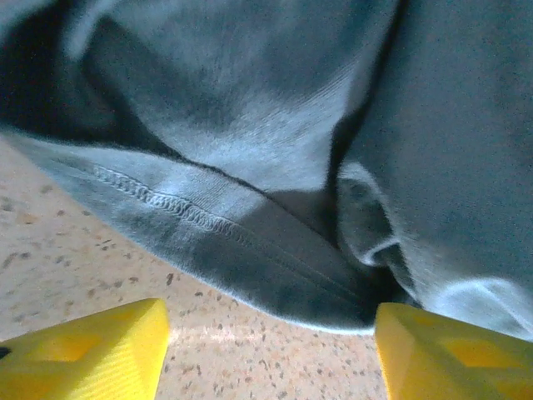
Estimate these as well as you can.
Does the t-shirt at 191,212 appear on the left or right relative to the tool tip?
Left
how far up or down should you move the gripper, in its own frame, to line up on the t-shirt at 191,212 in meters? Round it.
Up by 0.02 metres
How far away does the t-shirt at 191,212 sit from the point where this was shot in meters? Round it.
0.11 metres
